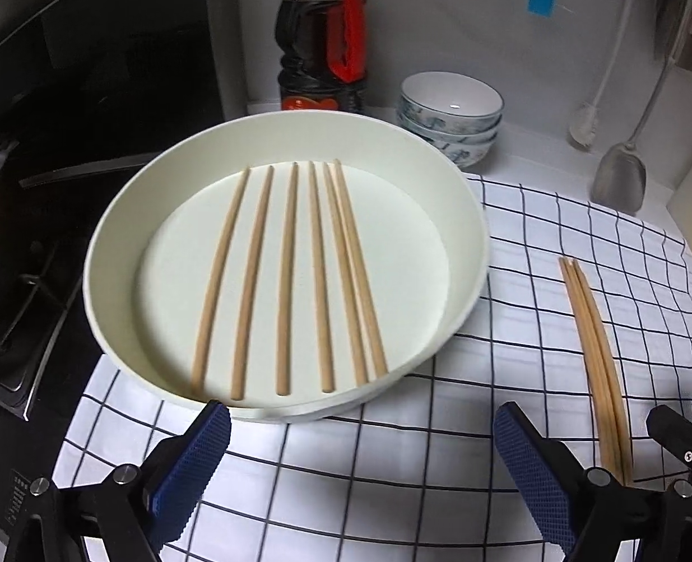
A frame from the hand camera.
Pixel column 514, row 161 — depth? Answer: 423 mm
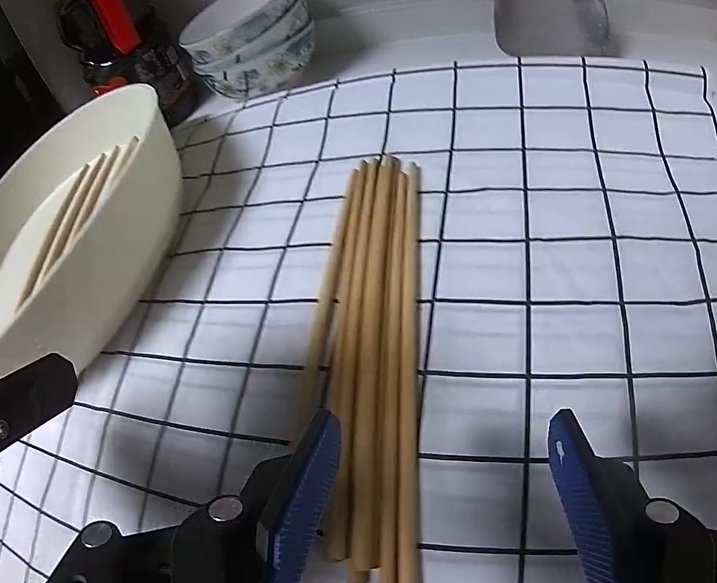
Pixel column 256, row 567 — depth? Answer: 69 mm
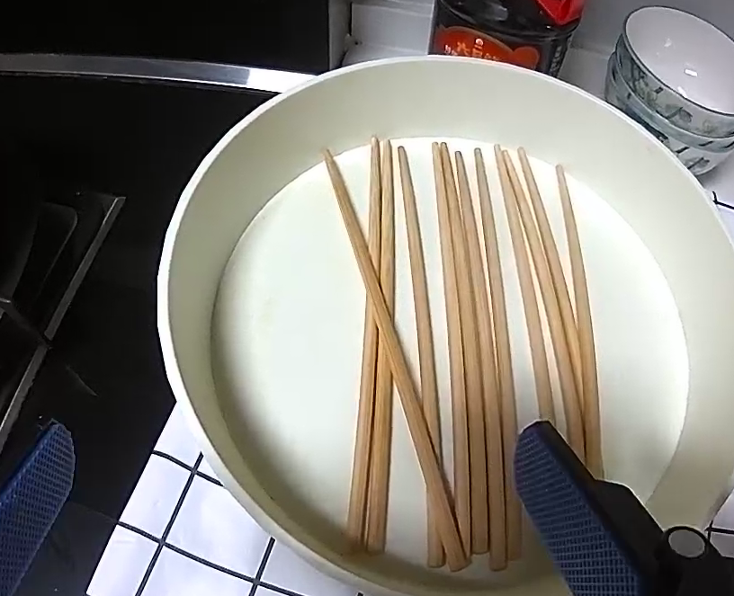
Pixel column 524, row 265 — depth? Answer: 297 mm
